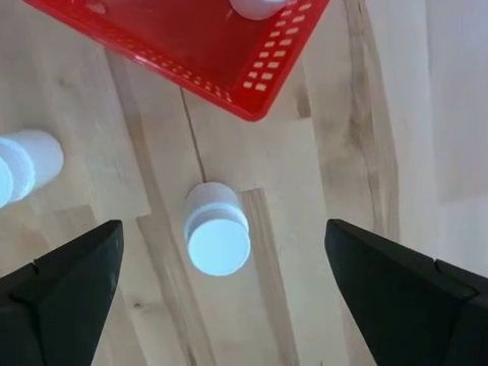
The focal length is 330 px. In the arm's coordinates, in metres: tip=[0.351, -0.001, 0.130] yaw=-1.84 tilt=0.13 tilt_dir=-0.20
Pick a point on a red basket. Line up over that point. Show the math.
Red basket: pixel (212, 51)
Going straight down, the gripper lands at: (218, 163)
Error right in the picture: about -0.005 m
Error up in the picture: about 0.078 m
Picture right, in the arm's axes = (cos(yaw), sin(yaw)) = (cos(-1.84), sin(-1.84)) = (-0.266, -0.964)
Picture up, in the arm's axes = (-sin(yaw), cos(yaw)) = (0.964, -0.266)
Move = error right * picture right + error up * picture up = -0.005 * (-0.266, -0.964) + 0.078 * (0.964, -0.266) = (0.077, -0.016) m
Goal = tip + move = (0.351, -0.001) + (0.077, -0.016) = (0.428, -0.017) m
Length of the move = sqrt(0.077^2 + (-0.016)^2) = 0.079 m
Already lined up (within 0.02 m)? 0.079 >= 0.02, so no
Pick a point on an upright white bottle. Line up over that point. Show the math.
Upright white bottle: pixel (218, 230)
Going straight down, the gripper lands at: (218, 163)
Error right in the picture: about -0.002 m
Error up in the picture: about -0.026 m
Picture right, in the arm's axes = (cos(yaw), sin(yaw)) = (cos(-1.84), sin(-1.84)) = (-0.266, -0.964)
Picture up, in the arm's axes = (-sin(yaw), cos(yaw)) = (0.964, -0.266)
Move = error right * picture right + error up * picture up = -0.002 * (-0.266, -0.964) + (-0.026) * (0.964, -0.266) = (-0.025, 0.009) m
Goal = tip + move = (0.351, -0.001) + (-0.025, 0.009) = (0.326, 0.008) m
Length of the move = sqrt((-0.025)^2 + 0.009^2) = 0.027 m
Already lined up (within 0.02 m)? 0.027 >= 0.02, so no
